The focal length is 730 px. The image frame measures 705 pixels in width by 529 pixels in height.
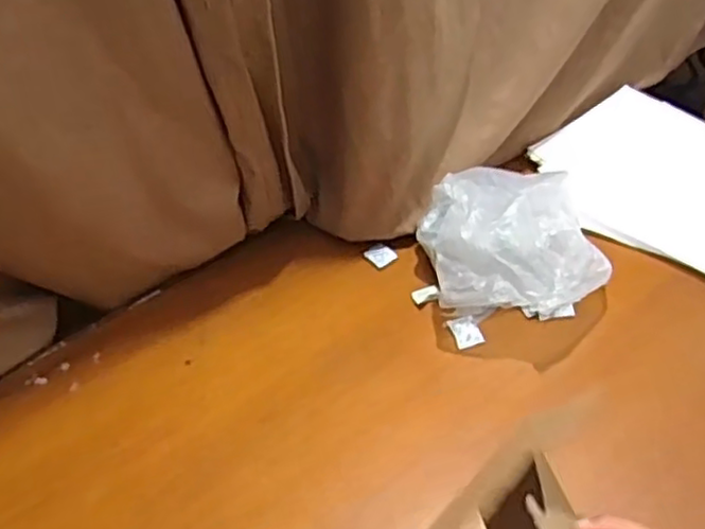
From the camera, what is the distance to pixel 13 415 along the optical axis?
0.78 meters

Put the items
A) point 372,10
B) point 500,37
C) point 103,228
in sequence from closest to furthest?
point 372,10, point 103,228, point 500,37

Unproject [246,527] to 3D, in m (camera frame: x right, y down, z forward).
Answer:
(-0.096, 0.239, 0.670)

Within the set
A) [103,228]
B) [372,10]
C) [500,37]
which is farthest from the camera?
[500,37]

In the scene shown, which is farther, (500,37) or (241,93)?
(500,37)

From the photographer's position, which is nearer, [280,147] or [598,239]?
[280,147]

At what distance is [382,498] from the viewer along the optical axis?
2.199 feet

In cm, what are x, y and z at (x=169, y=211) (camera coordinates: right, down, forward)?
(-19.6, -5.7, 78.7)

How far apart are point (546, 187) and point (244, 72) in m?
0.33

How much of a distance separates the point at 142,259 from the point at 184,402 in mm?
172

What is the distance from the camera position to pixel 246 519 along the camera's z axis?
0.68 meters

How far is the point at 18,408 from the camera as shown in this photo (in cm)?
78.6

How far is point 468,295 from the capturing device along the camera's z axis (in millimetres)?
748

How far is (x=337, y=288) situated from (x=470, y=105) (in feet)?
0.88

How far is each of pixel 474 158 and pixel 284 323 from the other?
1.004 ft

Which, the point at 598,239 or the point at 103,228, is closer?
the point at 103,228

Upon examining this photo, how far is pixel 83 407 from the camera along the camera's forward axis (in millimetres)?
778

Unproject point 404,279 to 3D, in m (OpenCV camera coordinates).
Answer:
(0.062, 0.017, 0.861)

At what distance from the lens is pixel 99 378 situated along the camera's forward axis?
0.80 meters

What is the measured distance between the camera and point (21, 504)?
701 millimetres

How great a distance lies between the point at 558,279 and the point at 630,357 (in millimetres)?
111

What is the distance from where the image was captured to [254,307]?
85.6 cm

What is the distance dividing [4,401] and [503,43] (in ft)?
2.24
